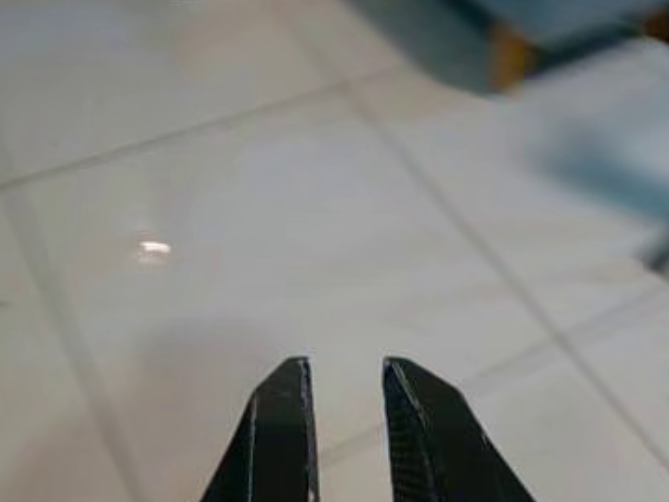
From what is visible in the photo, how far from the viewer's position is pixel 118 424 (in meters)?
0.82

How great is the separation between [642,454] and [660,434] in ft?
0.13

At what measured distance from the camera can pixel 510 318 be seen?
3.184ft

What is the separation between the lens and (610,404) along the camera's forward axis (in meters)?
0.91

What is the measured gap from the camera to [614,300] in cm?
100.7

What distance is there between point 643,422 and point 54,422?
0.68 m

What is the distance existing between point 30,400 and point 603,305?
0.72 metres

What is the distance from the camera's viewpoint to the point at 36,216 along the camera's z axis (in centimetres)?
97.7

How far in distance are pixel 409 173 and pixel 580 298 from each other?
0.29 meters

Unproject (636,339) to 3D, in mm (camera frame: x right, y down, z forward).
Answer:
(380, 113, 973)

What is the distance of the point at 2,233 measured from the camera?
95.3 centimetres

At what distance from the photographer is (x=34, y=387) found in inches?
32.88

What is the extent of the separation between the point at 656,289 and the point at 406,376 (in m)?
1.02

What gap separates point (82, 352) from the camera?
869 mm

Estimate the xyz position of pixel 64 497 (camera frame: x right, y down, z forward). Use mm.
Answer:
(-286, 261, 773)

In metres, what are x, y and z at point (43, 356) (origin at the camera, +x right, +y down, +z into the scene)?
(-0.340, 0.123, 0.859)

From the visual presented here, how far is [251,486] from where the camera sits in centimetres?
7.2
